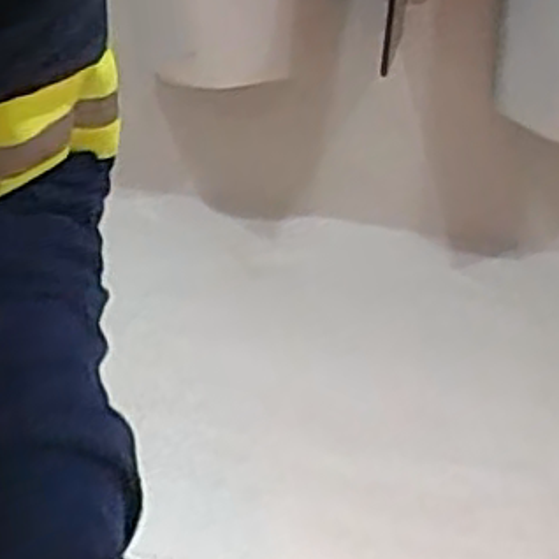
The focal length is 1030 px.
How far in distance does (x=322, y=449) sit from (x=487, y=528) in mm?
439

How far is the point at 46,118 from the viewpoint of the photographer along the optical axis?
1.161 ft

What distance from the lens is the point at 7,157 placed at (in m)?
0.359

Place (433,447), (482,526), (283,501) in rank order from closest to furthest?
1. (482,526)
2. (283,501)
3. (433,447)

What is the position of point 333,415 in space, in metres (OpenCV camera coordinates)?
(0.107, 0.265, 2.037)

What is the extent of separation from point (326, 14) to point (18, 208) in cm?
181.9

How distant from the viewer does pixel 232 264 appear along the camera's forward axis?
238.4 centimetres

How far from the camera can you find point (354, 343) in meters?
2.241

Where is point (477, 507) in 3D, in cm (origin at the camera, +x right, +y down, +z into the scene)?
(30.8, 35.3, 161.1)

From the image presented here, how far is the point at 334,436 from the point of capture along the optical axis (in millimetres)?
1959

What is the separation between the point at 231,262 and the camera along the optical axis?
237.9 cm

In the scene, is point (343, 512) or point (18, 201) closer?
point (18, 201)

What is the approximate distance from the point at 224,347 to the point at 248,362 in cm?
6.7

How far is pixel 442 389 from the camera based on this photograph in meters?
2.093

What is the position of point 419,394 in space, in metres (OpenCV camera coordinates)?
(0.283, 0.232, 2.085)

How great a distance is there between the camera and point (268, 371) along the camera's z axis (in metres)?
2.160

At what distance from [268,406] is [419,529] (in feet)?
1.854

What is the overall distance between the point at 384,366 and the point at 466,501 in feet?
1.802

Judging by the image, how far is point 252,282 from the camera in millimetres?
2363

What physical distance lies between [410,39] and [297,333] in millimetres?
676

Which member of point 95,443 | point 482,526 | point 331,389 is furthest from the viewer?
point 331,389

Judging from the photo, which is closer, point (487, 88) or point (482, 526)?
point (482, 526)

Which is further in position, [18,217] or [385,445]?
[385,445]
